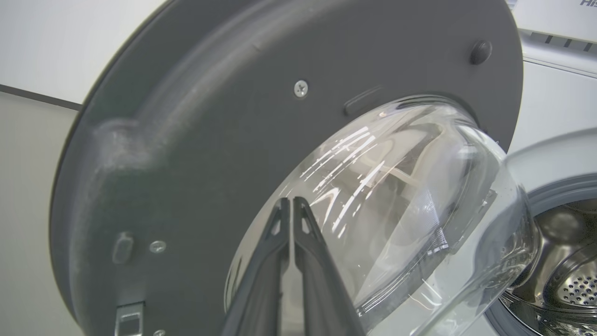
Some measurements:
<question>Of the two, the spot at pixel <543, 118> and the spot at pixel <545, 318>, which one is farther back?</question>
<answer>Looks like the spot at pixel <545, 318>.</answer>
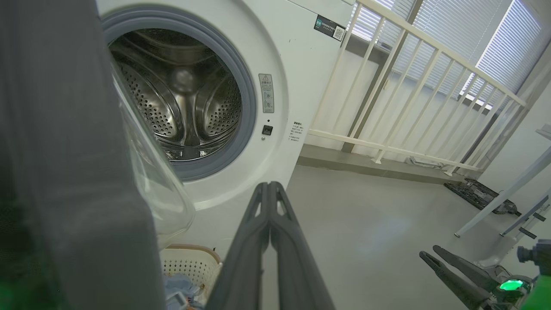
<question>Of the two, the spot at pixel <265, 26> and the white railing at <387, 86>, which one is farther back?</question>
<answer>Looks like the white railing at <387, 86>.</answer>
